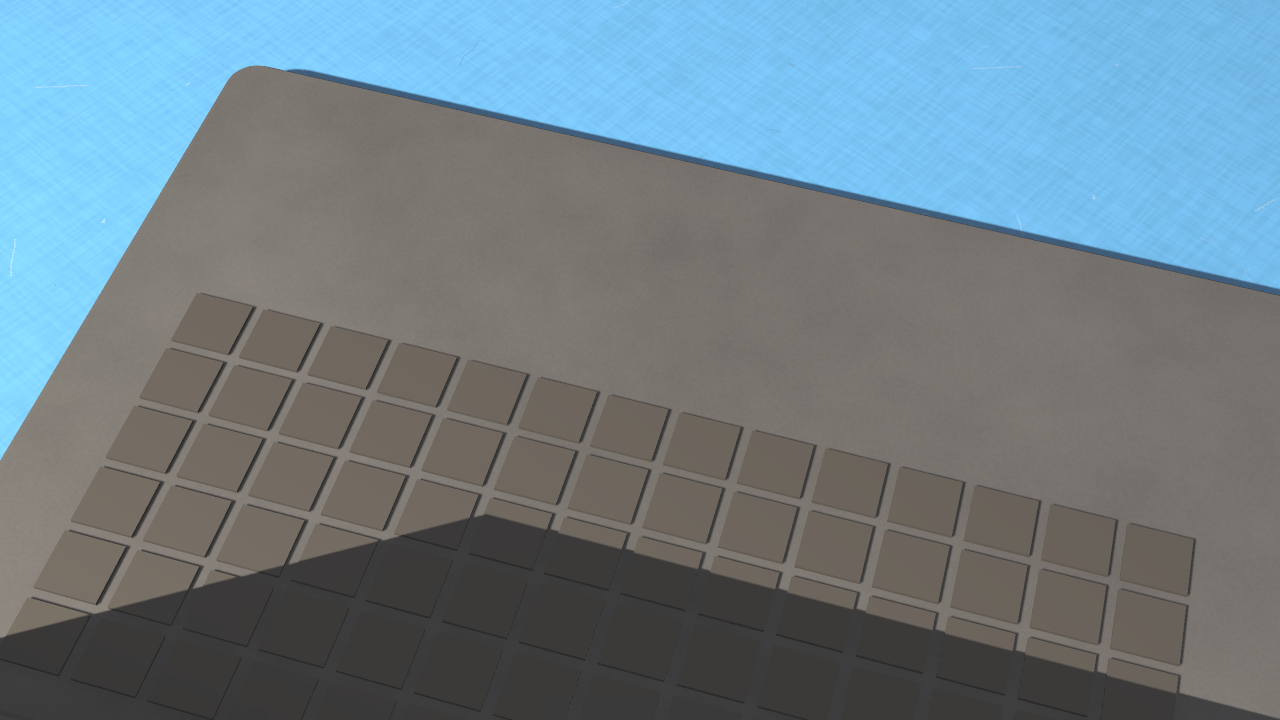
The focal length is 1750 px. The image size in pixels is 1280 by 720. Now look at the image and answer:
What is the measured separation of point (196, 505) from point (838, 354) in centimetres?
16.8

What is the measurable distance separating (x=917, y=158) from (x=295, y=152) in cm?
18.1

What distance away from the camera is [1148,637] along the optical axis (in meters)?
0.410

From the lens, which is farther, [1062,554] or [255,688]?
[1062,554]

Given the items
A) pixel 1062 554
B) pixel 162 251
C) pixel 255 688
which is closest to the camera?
pixel 255 688

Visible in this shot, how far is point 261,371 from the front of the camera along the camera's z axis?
0.451 meters

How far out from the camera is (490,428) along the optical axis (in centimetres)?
44.2

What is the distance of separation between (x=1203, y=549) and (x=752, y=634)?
0.373 ft

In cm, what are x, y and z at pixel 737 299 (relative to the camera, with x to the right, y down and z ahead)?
(2.6, -1.6, 46.8)

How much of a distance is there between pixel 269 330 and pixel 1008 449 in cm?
19.3

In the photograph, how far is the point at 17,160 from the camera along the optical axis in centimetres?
50.7

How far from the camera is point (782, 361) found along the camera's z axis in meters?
0.456

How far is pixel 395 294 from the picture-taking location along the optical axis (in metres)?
0.466

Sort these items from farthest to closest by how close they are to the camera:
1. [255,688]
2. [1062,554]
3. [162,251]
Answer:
1. [162,251]
2. [1062,554]
3. [255,688]

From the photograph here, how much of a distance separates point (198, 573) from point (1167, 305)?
0.261m

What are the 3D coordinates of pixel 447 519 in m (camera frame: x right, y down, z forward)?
(-0.047, 0.039, 0.425)

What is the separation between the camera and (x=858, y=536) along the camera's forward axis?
0.425 metres

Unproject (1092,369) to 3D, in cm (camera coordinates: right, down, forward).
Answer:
(11.8, 0.2, 45.7)

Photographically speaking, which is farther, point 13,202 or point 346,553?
point 13,202

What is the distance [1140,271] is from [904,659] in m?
0.140

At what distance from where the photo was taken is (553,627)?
40.8 centimetres

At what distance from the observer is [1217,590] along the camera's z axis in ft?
1.375

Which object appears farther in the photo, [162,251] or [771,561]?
[162,251]
